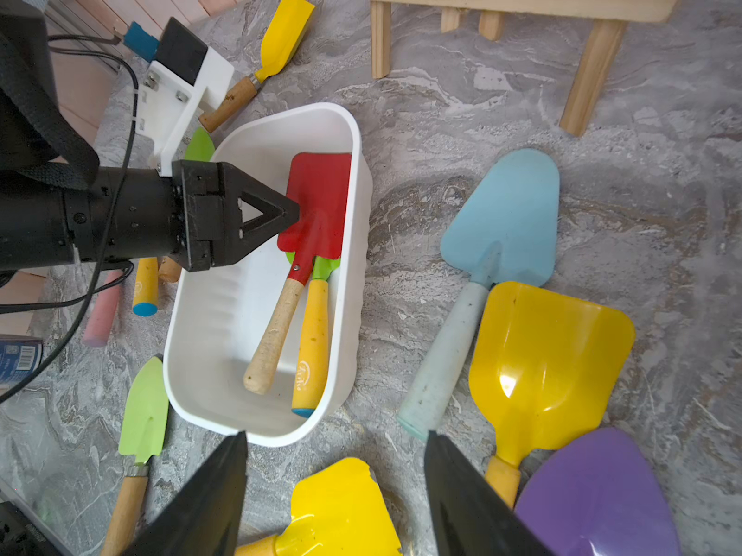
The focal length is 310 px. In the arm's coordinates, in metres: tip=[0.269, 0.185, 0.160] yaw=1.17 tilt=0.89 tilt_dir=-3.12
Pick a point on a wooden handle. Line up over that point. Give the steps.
Wooden handle: at (261, 367)
Going straight down, the gripper lands at: (423, 420)
Gap right in the picture ≈ -0.117 m
Gap up in the picture ≈ 0.031 m
Picture right, in the arm's axes = (cos(yaw), sin(yaw)) = (cos(1.17), sin(1.17)) = (0.390, 0.921)
Picture up, in the arm's axes = (-sin(yaw), cos(yaw)) = (-0.921, 0.390)
Move = gap right * picture right + gap up * picture up = -0.117 * (0.390, 0.921) + 0.031 * (-0.921, 0.390) = (-0.074, -0.096) m
Target = tip + move = (0.269, 0.185) + (-0.074, -0.096) = (0.195, 0.089) m
Distance to move = sqrt((-0.074)^2 + (-0.096)^2) = 0.121 m
Lined up already (within 0.02 m)? 0.121 >= 0.02, so no
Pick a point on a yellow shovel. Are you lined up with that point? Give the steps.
Yellow shovel: at (552, 350)
Going straight down, the gripper lands at: (423, 420)
Gap right in the picture ≈ 0.076 m
Gap up in the picture ≈ 0.038 m
Picture right, in the arm's axes = (cos(yaw), sin(yaw)) = (cos(1.17), sin(1.17)) = (0.390, 0.921)
Picture up, in the arm's axes = (-sin(yaw), cos(yaw)) = (-0.921, 0.390)
Move = gap right * picture right + gap up * picture up = 0.076 * (0.390, 0.921) + 0.038 * (-0.921, 0.390) = (-0.005, 0.085) m
Target = tip + move = (0.269, 0.185) + (-0.005, 0.085) = (0.264, 0.270) m
Distance to move = sqrt((-0.005)^2 + 0.085^2) = 0.085 m
Lined up (within 0.02 m)? 0.085 >= 0.02, so no
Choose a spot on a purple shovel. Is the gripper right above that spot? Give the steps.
Purple shovel: at (592, 506)
Going straight down, the gripper lands at: (423, 420)
Gap right in the picture ≈ 0.080 m
Gap up in the picture ≈ -0.039 m
Picture right, in the arm's axes = (cos(yaw), sin(yaw)) = (cos(1.17), sin(1.17)) = (0.390, 0.921)
Picture up, in the arm's axes = (-sin(yaw), cos(yaw)) = (-0.921, 0.390)
Move = gap right * picture right + gap up * picture up = 0.080 * (0.390, 0.921) + (-0.039) * (-0.921, 0.390) = (0.067, 0.058) m
Target = tip + move = (0.269, 0.185) + (0.067, 0.058) = (0.336, 0.243) m
Distance to move = sqrt(0.067^2 + 0.058^2) = 0.089 m
Lined up (within 0.02 m)? 0.089 >= 0.02, so no
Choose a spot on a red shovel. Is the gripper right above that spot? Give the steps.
Red shovel: at (320, 172)
Going straight down, the gripper lands at: (423, 420)
Gap right in the picture ≈ -0.078 m
Gap up in the picture ≈ 0.191 m
Picture right, in the arm's axes = (cos(yaw), sin(yaw)) = (cos(1.17), sin(1.17)) = (0.390, 0.921)
Picture up, in the arm's axes = (-sin(yaw), cos(yaw)) = (-0.921, 0.390)
Move = gap right * picture right + gap up * picture up = -0.078 * (0.390, 0.921) + 0.191 * (-0.921, 0.390) = (-0.206, 0.003) m
Target = tip + move = (0.269, 0.185) + (-0.206, 0.003) = (0.063, 0.188) m
Distance to move = sqrt((-0.206)^2 + 0.003^2) = 0.206 m
Lined up (within 0.02 m)? 0.206 >= 0.02, so no
